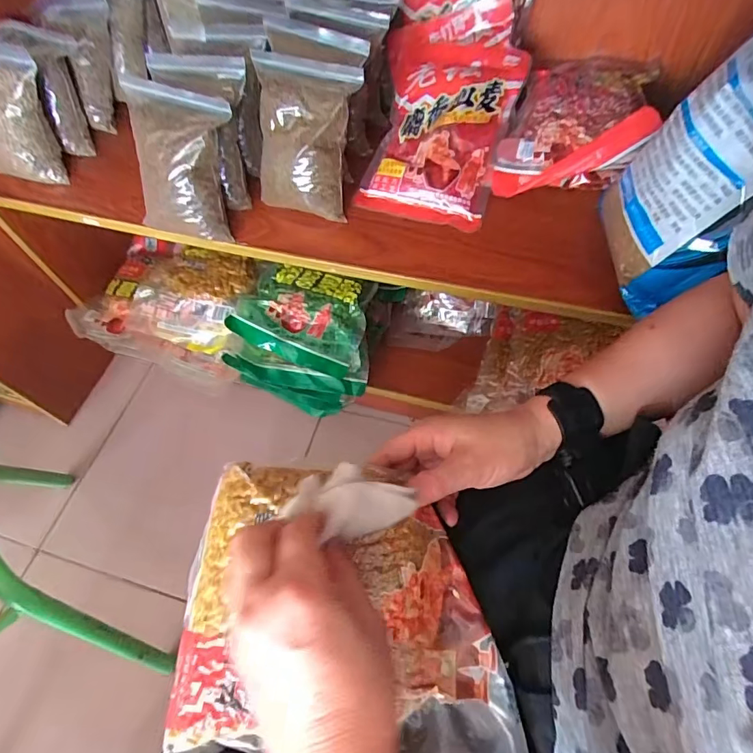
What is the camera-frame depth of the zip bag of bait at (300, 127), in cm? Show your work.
Edge pixels: (304, 58), (305, 213)
True size parallel to the image plane ≈ 19.1 cm
Size in the image = sqrt((305 - 304)^2 + (213 - 58)^2) = 155 px
Focal length ≈ 450 px
Distance from the camera = focal length * true size / size in the image = 450 * 19.1 / 155 = 55.5 cm
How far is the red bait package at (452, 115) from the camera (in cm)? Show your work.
Edge pixels: (459, 43), (420, 221)
True size parallel to the image plane ≈ 24.0 cm
Size in the image = sqrt((459 - 420)^2 + (221 - 43)^2) = 182 px
Distance from the camera = focal length * true size / size in the image = 450 * 24.0 / 182 = 59.3 cm
